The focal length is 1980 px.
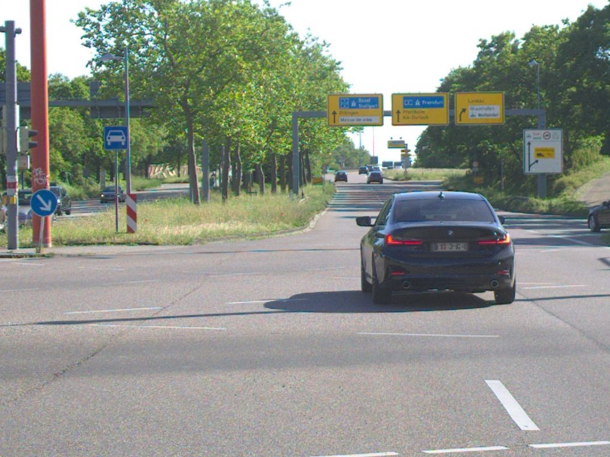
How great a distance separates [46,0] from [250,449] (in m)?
37.3

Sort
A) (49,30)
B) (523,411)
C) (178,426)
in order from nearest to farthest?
(178,426)
(523,411)
(49,30)

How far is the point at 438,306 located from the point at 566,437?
1269 cm

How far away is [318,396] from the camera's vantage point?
1454 centimetres

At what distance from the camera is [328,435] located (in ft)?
40.5

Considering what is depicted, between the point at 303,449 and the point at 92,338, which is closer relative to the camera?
the point at 303,449

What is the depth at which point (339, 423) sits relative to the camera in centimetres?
1295

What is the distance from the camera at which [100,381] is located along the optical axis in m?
15.5

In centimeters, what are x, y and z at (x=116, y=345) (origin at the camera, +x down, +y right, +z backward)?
(111, -180, -1896)

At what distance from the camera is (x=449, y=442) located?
1208 cm

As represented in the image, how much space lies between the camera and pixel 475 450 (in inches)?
468

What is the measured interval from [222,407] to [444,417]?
1612 mm

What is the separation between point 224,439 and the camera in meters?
12.1

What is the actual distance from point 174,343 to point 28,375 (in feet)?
10.5

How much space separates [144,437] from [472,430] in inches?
82.6

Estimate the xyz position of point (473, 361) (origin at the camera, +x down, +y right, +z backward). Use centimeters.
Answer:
(115, 147, -1729)

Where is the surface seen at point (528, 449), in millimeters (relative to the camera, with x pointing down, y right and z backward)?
(1307, 1327, -11753)

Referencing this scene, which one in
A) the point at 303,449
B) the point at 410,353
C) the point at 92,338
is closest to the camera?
the point at 303,449

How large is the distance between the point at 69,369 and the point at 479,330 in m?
5.55

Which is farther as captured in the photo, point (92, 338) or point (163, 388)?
point (92, 338)

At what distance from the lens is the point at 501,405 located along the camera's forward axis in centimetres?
1408

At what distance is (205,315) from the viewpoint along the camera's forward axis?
76.0 ft
